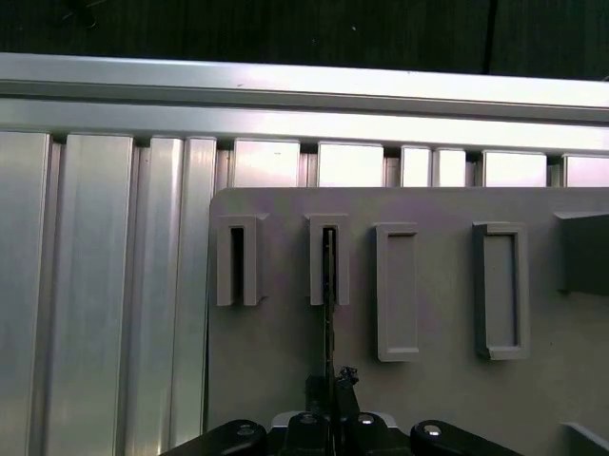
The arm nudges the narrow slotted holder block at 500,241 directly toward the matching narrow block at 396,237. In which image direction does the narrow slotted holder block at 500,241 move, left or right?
left
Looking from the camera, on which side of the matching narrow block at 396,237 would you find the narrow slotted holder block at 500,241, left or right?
right
